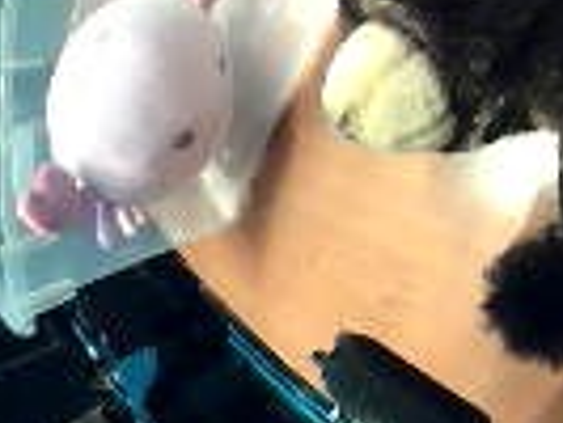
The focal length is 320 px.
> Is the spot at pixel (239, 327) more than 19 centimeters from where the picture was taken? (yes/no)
yes
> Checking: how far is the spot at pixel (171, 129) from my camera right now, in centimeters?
around 15.3 centimeters
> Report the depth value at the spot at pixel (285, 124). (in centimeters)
around 19.5 centimeters
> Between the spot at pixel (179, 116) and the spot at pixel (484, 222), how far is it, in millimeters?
around 146 millimeters
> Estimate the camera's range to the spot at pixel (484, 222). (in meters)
around 0.112 meters
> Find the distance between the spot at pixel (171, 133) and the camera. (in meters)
around 0.154 meters
